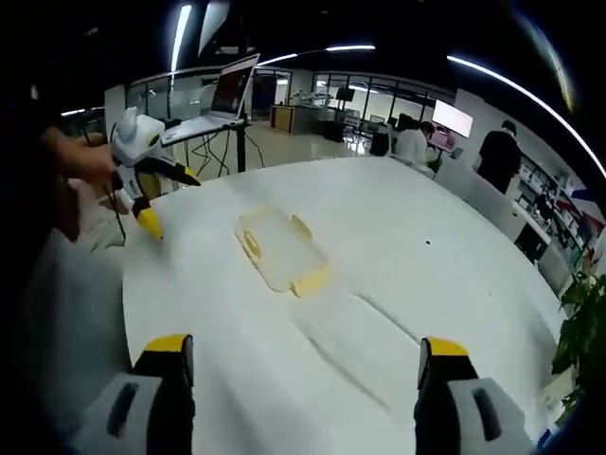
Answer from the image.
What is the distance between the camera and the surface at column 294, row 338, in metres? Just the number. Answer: 0.223
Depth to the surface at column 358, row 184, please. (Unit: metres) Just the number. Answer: 0.598
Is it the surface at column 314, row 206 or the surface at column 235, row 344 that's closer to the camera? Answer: surface at column 235, row 344
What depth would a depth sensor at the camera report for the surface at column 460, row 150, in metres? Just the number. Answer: 2.856
